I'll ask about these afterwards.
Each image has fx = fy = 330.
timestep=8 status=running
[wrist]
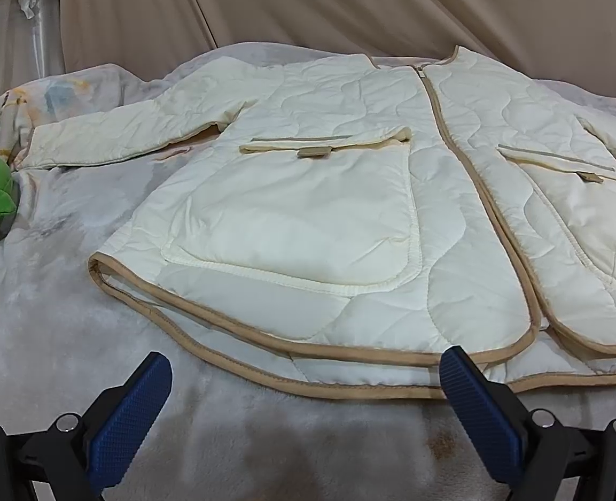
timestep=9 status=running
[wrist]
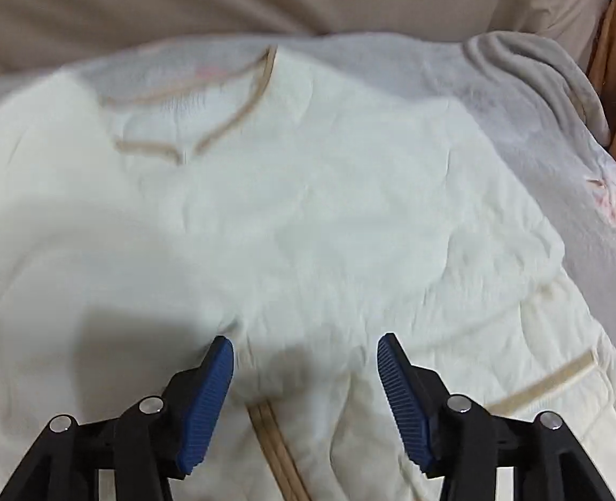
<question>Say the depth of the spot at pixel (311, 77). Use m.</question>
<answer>0.27 metres</answer>
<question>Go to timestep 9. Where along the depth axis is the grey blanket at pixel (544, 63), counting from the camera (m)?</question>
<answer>0.39 metres</answer>
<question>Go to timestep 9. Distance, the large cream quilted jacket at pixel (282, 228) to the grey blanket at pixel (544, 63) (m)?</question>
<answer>0.56 metres</answer>
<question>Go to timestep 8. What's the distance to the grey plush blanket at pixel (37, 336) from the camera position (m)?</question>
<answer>0.17 metres</answer>
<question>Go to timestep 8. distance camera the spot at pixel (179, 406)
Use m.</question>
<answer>0.14 metres</answer>
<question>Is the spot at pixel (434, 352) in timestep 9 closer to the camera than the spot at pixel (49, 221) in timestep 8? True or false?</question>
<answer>true</answer>
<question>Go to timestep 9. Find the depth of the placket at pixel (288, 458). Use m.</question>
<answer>0.12 metres</answer>
